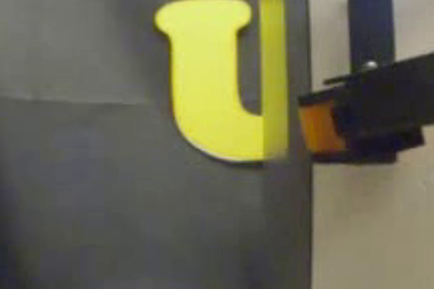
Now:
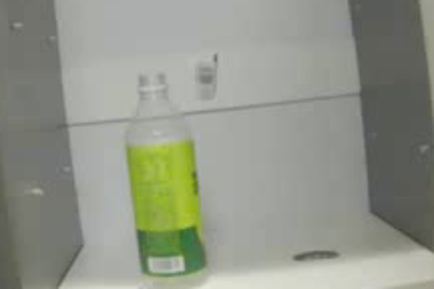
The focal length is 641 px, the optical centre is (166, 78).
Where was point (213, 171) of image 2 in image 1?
hidden
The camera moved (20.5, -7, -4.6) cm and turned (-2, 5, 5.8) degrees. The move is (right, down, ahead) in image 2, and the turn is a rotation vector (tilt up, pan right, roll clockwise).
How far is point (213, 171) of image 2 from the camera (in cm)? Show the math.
Match in image 1: hidden, so can't triangulate
Depth ≈ 84.2 cm
